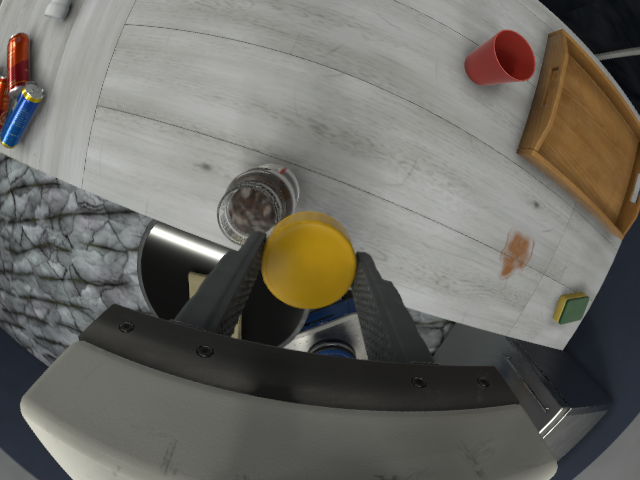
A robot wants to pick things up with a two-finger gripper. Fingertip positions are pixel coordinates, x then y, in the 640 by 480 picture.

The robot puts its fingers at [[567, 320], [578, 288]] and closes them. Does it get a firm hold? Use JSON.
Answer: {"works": true}

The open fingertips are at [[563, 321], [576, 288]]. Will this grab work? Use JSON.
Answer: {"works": true}

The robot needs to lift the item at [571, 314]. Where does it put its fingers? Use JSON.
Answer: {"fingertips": [[553, 322], [565, 290]]}

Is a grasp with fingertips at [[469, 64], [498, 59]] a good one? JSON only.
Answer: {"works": true}

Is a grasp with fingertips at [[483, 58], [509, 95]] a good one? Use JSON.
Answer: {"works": false, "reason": "finger_hits_object"}

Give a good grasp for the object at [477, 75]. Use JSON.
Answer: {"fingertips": [[476, 38], [500, 90]]}

